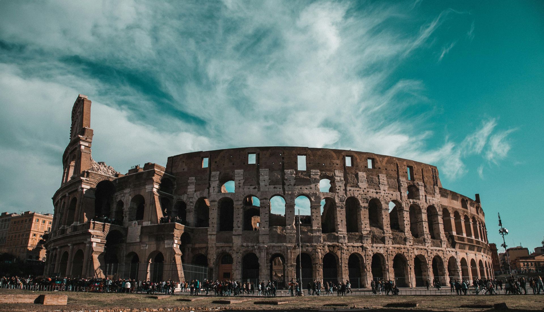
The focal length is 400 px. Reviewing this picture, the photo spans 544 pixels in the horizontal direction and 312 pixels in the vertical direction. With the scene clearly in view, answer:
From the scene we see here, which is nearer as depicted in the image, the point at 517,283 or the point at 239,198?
the point at 517,283

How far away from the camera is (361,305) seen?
1889cm

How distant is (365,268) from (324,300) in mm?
12379

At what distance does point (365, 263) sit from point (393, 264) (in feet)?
13.5

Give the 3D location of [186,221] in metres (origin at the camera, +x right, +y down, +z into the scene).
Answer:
(-7.49, 5.70, 35.19)

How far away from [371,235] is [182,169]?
59.0 ft

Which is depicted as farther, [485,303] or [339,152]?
[339,152]

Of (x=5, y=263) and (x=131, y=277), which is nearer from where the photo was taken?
(x=131, y=277)

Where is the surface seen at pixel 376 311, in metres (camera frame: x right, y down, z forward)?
(3.98, 5.92, 15.27)

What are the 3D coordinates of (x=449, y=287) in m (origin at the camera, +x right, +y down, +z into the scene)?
(15.84, 11.72, 35.75)

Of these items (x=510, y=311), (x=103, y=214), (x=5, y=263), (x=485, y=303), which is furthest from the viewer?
(x=5, y=263)

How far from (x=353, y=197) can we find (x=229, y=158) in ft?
38.0

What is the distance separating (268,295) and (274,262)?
54.2ft

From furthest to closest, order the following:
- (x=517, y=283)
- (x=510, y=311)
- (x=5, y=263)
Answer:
1. (x=5, y=263)
2. (x=517, y=283)
3. (x=510, y=311)

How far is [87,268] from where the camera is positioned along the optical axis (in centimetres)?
3178

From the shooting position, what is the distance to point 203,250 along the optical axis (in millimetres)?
33750

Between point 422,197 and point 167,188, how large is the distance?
2416cm

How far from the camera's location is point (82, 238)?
108 ft

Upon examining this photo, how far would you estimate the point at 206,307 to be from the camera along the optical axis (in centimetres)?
1811

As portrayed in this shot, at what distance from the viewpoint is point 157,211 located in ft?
111

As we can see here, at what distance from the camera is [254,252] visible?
32875 millimetres

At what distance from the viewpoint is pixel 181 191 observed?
3644 cm

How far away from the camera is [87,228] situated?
108 ft
